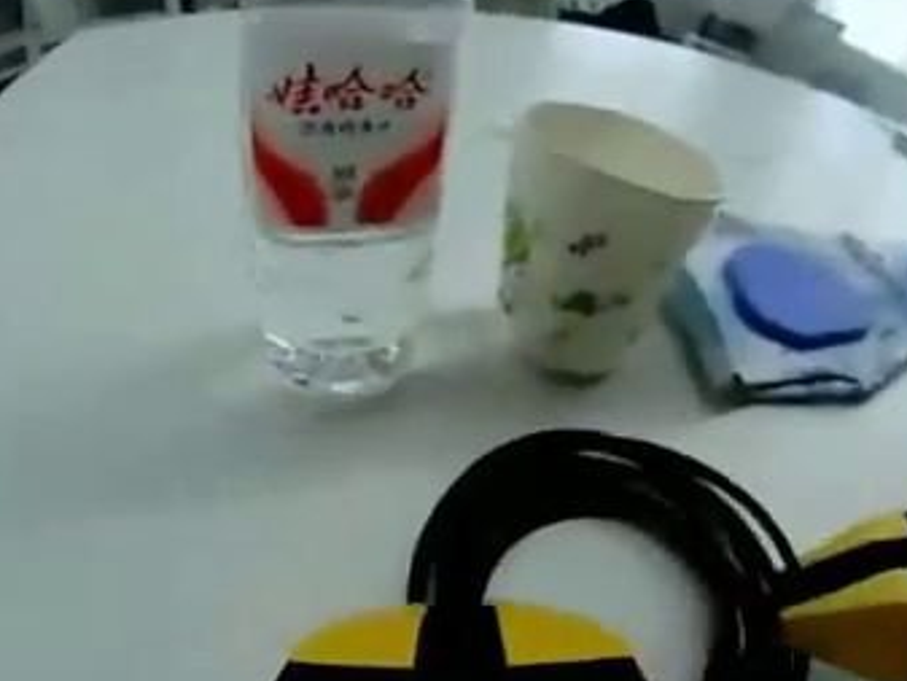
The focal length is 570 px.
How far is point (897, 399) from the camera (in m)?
0.223
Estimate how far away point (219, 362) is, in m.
0.188
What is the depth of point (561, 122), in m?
0.186
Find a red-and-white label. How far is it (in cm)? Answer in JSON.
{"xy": [345, 117], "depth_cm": 11.5}
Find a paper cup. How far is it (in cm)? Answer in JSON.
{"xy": [609, 200], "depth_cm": 14.6}
